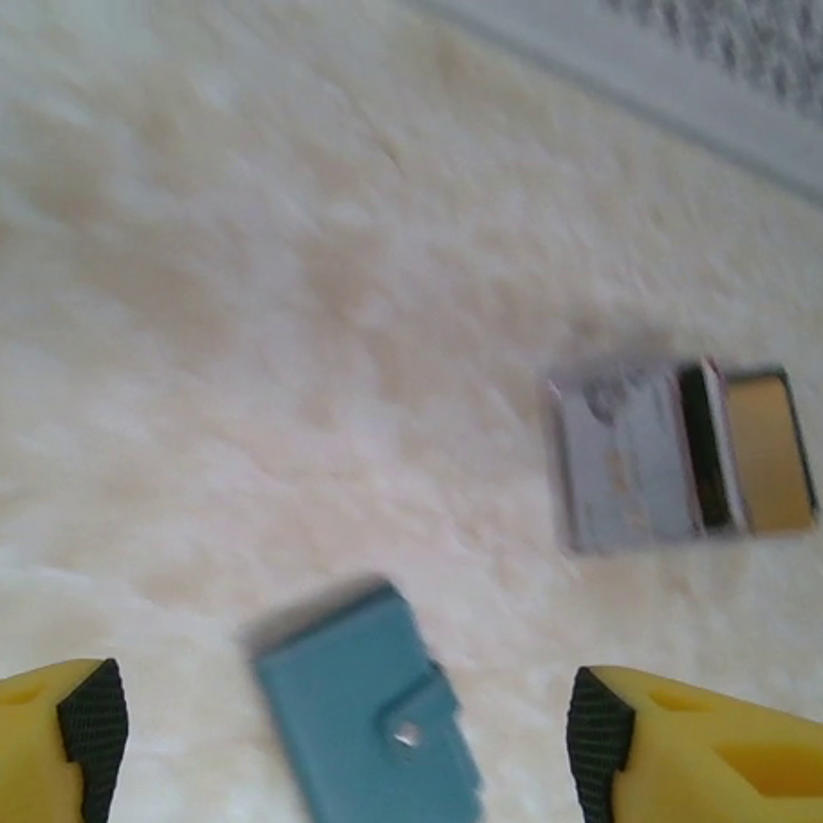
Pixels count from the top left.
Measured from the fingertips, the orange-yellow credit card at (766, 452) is 376 mm away.
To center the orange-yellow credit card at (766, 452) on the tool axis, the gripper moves 231 mm to the right and 105 mm down.
